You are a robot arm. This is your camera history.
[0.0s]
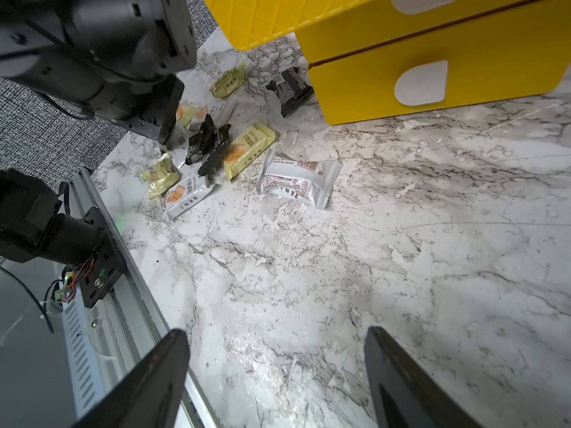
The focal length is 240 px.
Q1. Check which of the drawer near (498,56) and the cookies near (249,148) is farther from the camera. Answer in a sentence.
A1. Comparing how far the drawer near (498,56) and the cookies near (249,148) are from the camera, the farther is the cookies.

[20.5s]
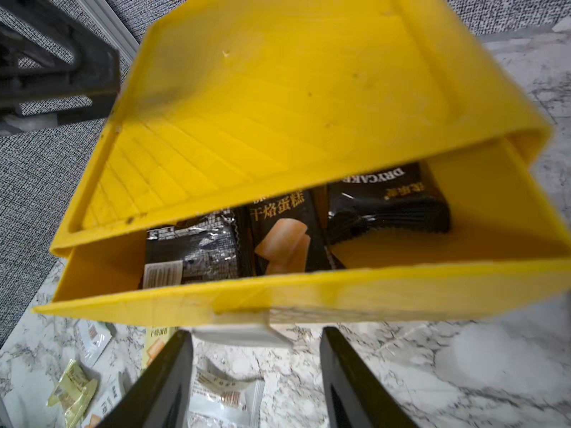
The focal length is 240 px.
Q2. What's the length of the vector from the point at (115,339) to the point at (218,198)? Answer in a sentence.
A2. A string stretched from the point at (115,339) to the point at (218,198) would measure 39.8 cm.

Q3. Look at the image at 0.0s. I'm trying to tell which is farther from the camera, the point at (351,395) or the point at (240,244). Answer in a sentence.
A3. Of the point at (351,395) and the point at (240,244), the one with the larger depth is the point at (240,244).

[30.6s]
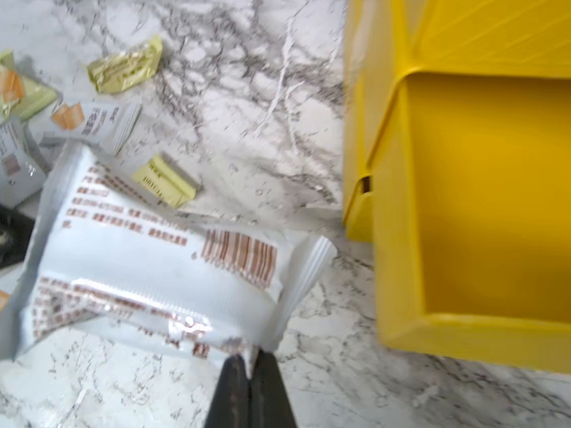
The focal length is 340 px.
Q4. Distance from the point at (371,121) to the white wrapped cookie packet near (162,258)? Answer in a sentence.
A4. A string stretched from the white wrapped cookie packet near (162,258) to the point at (371,121) would measure 12.4 cm.

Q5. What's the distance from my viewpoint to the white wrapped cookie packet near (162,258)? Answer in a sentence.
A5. The distance from the camera to the white wrapped cookie packet near (162,258) is 11.5 cm.

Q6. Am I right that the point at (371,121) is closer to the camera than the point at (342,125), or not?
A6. yes

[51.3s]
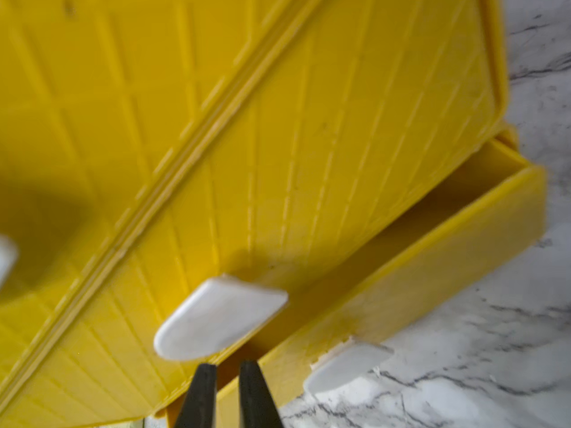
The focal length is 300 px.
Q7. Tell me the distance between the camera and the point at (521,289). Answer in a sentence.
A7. The point at (521,289) lies at roughly 14.9 cm from the camera.

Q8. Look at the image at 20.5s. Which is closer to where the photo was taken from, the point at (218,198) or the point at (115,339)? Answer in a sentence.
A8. The point at (218,198) and the point at (115,339) differ in depth, and the closer of them is the point at (218,198).

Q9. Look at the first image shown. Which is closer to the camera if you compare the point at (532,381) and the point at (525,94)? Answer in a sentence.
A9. Looking at the point at (532,381) and the point at (525,94), what sits nearer the lens is the point at (532,381).

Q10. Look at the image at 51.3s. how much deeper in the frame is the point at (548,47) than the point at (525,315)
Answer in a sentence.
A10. Taking the point at (525,315) as the reference, the point at (548,47) is farther away by 2.5 cm.

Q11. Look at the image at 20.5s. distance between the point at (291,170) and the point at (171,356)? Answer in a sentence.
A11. The distance from the point at (291,170) to the point at (171,356) is 7.0 cm.

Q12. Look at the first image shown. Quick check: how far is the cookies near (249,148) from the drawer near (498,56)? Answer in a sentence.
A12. Measured point to point, the cookies near (249,148) and the drawer near (498,56) are 24.8 cm apart.

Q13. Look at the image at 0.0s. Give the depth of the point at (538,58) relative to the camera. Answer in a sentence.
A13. The z-distance from the camera to the point at (538,58) is 17.8 cm.

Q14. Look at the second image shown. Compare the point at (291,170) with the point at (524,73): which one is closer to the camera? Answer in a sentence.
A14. Of the point at (291,170) and the point at (524,73), the lower depth value goes to the point at (291,170).

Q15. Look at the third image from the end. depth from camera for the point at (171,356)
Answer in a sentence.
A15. The depth of the point at (171,356) is 7.6 cm.

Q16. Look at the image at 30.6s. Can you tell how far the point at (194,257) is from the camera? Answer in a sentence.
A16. The camera sees the point at (194,257) at a depth of 11.6 cm.

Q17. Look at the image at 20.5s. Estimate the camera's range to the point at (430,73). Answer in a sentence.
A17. The z-distance from the camera to the point at (430,73) is 8.2 cm.

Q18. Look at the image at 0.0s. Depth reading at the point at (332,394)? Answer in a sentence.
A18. The point at (332,394) is at a depth of 17.4 cm.

